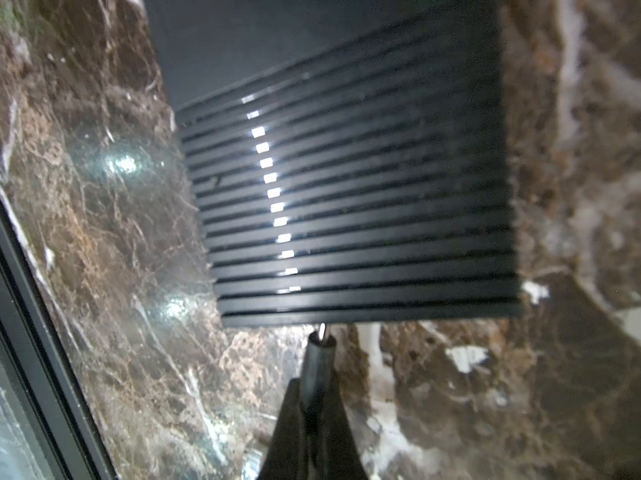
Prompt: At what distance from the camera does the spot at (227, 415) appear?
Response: 11.5 cm or so.

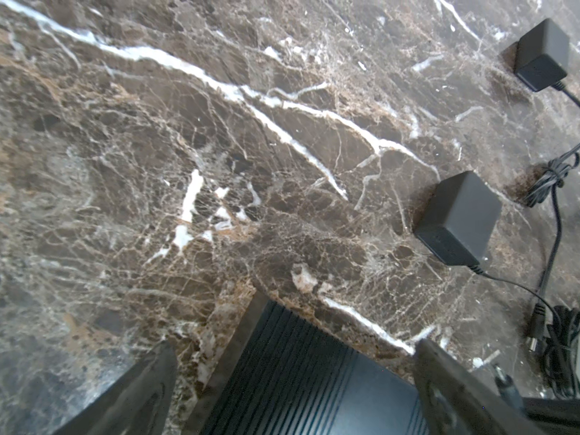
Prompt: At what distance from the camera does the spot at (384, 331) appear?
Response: 14.8 cm or so.

